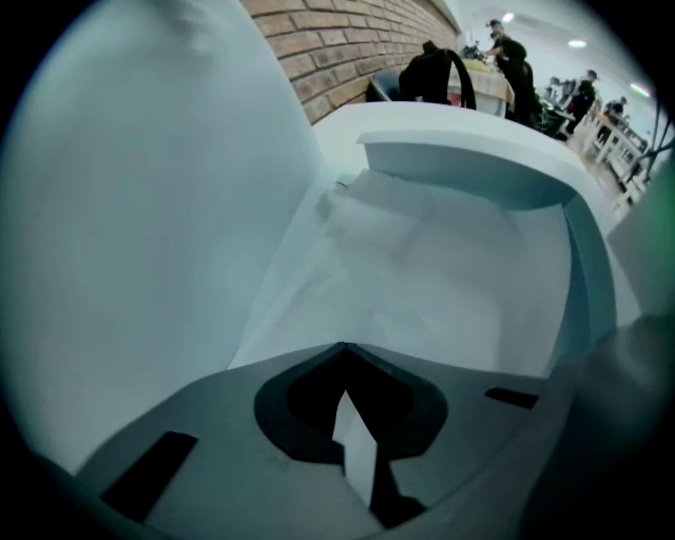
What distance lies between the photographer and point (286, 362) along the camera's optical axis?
0.077 meters

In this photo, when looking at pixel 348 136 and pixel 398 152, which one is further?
pixel 348 136

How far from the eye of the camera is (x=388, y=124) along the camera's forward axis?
0.730 feet

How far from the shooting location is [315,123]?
1.052 feet

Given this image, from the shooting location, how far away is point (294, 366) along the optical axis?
0.074m

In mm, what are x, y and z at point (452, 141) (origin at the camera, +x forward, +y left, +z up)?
(91, -91, 104)

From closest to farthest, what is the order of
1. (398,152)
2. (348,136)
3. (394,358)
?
(394,358) < (398,152) < (348,136)

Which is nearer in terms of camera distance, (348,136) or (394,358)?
(394,358)

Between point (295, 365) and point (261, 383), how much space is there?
0.020 m

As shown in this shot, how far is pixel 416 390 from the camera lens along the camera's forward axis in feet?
0.177

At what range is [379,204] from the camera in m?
0.153

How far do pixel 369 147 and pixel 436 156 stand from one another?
6.1 cm

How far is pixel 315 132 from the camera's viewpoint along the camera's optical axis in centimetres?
29.1

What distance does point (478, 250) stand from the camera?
107 millimetres

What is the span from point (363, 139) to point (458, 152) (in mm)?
84

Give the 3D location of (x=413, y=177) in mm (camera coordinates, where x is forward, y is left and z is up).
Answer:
(140, -75, 95)

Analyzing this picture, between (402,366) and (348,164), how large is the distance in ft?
0.773
